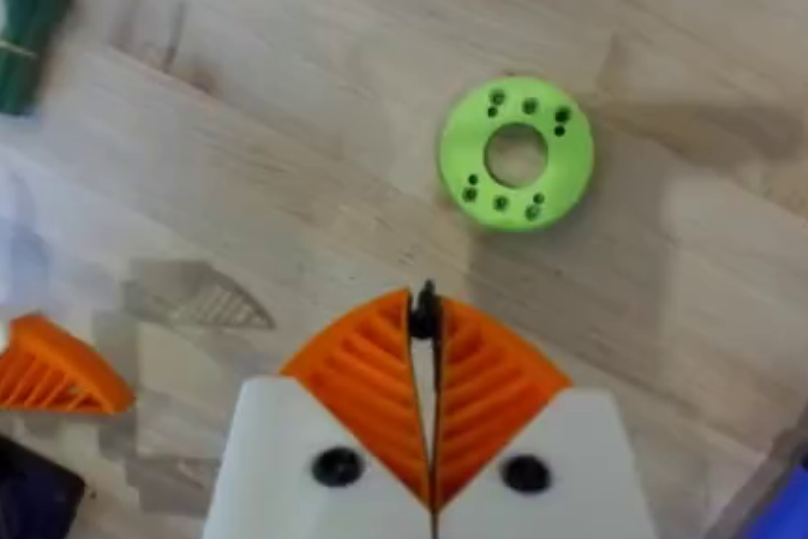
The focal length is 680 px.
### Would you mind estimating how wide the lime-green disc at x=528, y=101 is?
~8.9 centimetres

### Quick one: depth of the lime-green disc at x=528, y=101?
~39.4 centimetres

